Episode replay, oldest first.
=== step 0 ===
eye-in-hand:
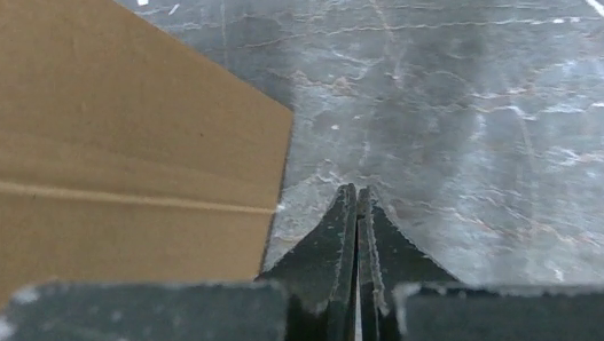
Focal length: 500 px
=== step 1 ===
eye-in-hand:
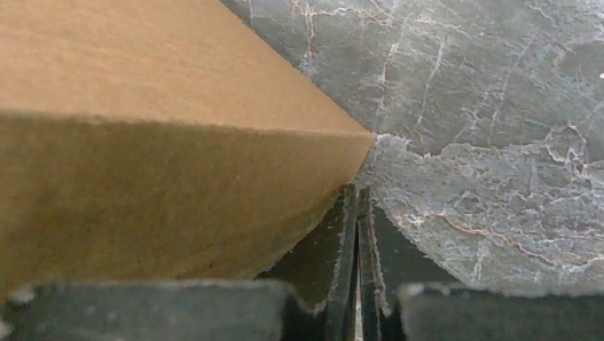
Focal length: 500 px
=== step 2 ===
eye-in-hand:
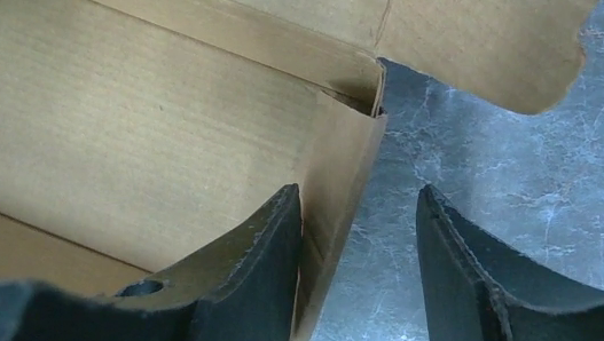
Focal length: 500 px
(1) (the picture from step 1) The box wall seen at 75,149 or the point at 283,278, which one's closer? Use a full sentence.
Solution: Between the point at 283,278 and the box wall seen at 75,149, the lens is nearest to the box wall seen at 75,149.
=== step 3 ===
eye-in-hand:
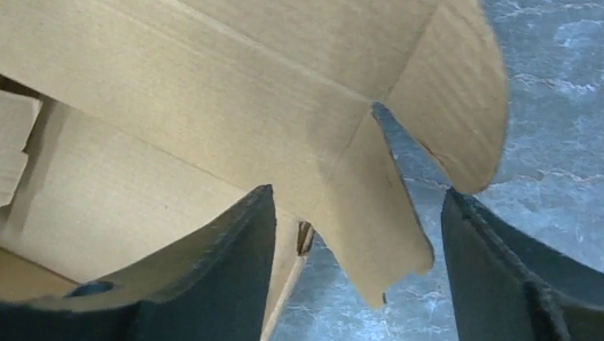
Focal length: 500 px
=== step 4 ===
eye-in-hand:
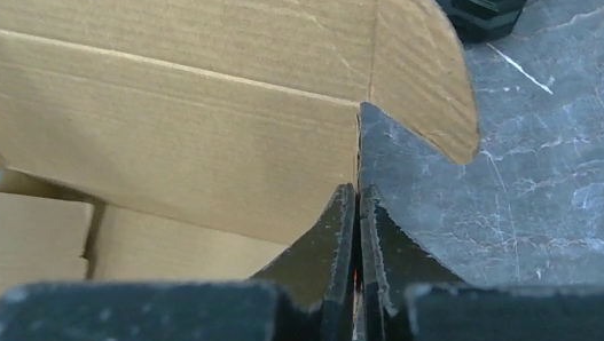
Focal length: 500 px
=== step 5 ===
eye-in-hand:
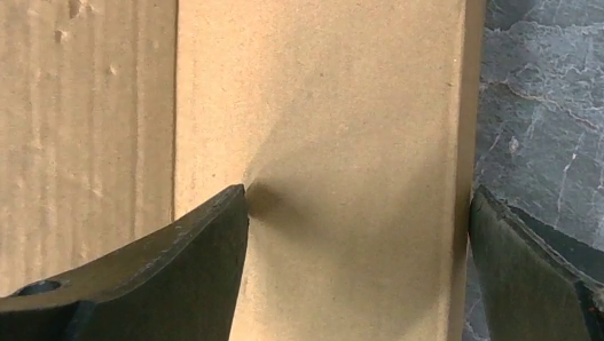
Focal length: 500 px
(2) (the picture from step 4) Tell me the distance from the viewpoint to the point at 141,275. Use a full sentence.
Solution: The point at 141,275 appears at a camera distance of 27.3 centimeters.
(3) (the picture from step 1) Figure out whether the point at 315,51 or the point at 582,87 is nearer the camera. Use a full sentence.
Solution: In the depth comparison of the point at 582,87 and the point at 315,51, the closer one is the point at 582,87.
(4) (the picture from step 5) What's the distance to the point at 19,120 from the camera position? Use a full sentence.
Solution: Relative to the camera, the point at 19,120 sits at a depth of 14.4 centimeters.
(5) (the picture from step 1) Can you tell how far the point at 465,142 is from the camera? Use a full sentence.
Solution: The point at 465,142 lies at roughly 14.5 centimeters from the camera.
